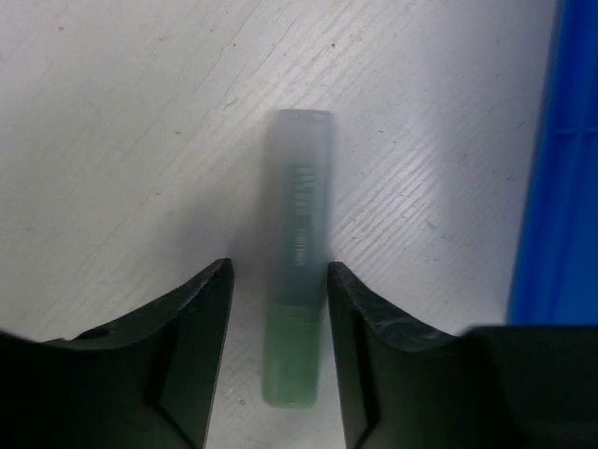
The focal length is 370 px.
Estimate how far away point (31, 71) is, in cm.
13.3
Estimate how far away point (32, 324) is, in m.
0.153
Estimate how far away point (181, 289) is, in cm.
10.9
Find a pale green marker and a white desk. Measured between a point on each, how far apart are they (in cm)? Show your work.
Pale green marker: at (301, 215), depth ≈ 14.6 cm
White desk: at (122, 112), depth ≈ 13.7 cm
Offset across the image ≈ 7.8 cm
Depth offset = 14.6 - 13.7 = 0.9 cm
Distance = sqrt(offset across the image^2 + depth offset^2) = sqrt(7.8^2 + 0.9^2) = 7.9 cm
